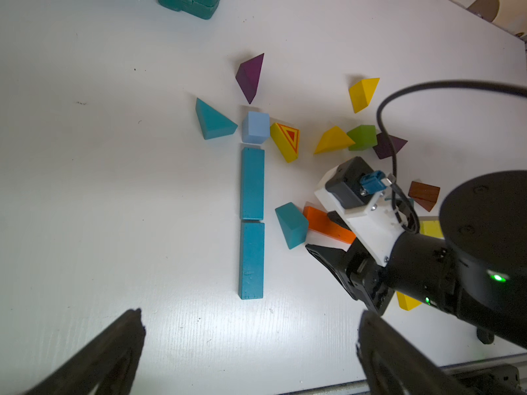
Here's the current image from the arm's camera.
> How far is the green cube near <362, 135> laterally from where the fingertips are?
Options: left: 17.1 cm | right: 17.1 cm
right: 17.1 cm
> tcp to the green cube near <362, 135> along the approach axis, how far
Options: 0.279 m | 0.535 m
0.279 m
